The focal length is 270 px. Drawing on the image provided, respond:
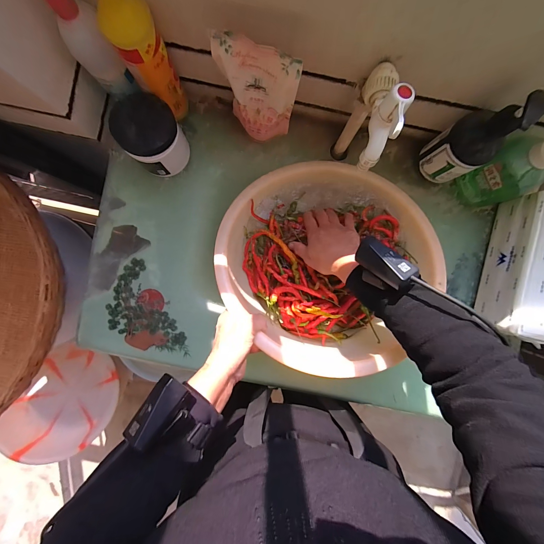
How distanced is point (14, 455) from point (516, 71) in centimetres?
125.3

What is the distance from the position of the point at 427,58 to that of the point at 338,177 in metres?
0.193

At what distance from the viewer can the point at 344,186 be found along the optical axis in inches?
19.16

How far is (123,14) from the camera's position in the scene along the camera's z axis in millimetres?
288

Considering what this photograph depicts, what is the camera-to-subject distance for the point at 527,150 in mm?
365

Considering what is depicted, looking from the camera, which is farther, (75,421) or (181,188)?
(75,421)

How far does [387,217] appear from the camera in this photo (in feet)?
1.537

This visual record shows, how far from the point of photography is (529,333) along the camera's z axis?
1.308ft

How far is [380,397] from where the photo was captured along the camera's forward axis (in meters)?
0.488

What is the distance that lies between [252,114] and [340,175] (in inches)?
6.99

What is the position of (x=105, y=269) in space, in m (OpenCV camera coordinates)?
(-0.281, -0.005, 0.463)

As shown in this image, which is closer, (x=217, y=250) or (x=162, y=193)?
(x=217, y=250)

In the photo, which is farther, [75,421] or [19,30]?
[75,421]

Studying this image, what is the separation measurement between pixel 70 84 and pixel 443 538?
1.997 ft

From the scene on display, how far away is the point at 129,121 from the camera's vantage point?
381mm

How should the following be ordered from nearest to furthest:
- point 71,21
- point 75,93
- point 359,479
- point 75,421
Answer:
point 359,479, point 71,21, point 75,93, point 75,421

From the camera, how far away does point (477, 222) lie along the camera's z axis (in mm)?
486

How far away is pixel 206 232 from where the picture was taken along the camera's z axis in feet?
1.623

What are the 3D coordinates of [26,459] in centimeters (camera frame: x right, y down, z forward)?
(-66.0, 50.4, 73.5)

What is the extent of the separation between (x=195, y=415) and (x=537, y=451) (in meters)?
0.292

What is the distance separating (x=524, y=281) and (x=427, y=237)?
0.147m

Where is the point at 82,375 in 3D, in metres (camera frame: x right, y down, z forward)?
(-0.599, 0.326, 0.864)

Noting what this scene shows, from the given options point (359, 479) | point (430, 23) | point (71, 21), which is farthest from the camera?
point (71, 21)
